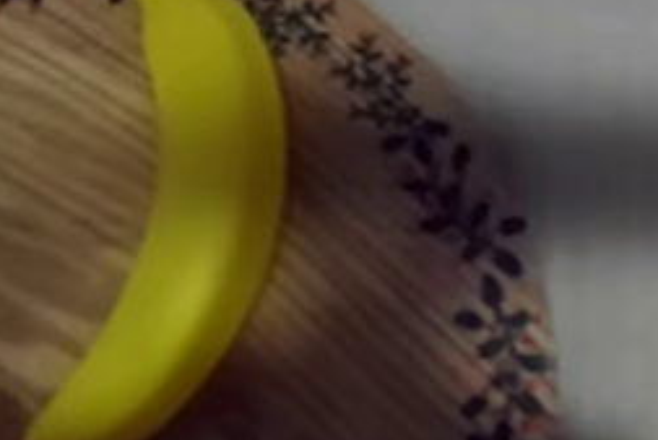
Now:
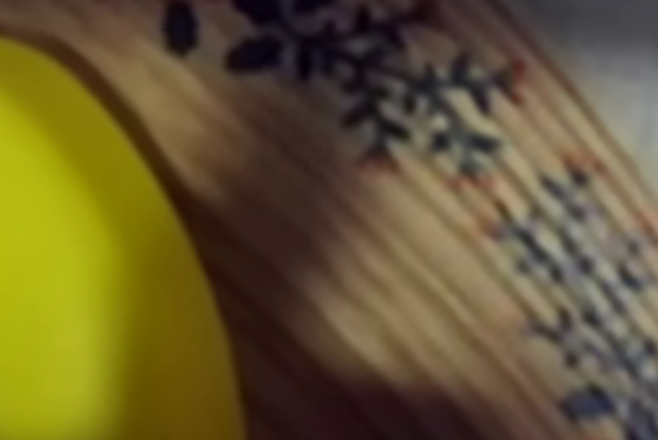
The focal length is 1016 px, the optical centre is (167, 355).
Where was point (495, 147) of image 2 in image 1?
[329, 38]
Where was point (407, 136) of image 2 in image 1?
[290, 41]
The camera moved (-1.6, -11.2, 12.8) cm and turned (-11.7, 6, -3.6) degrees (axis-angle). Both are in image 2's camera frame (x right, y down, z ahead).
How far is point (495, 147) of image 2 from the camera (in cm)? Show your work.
In image 1: (329, 38)
Lens distortion: too large to triangulate
Depth ≈ 12.0 cm
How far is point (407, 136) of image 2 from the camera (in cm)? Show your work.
In image 1: (290, 41)
Lens distortion: too large to triangulate
Depth ≈ 12.3 cm
